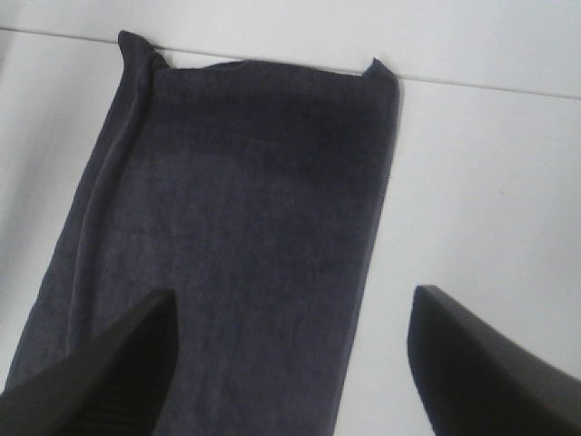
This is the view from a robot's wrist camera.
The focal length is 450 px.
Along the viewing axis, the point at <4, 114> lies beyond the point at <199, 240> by 9.5 cm.
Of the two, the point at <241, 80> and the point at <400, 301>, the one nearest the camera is the point at <400, 301>.
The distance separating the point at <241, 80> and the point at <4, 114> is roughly 28.5 cm.
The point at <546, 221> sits 35.2 cm from the camera.
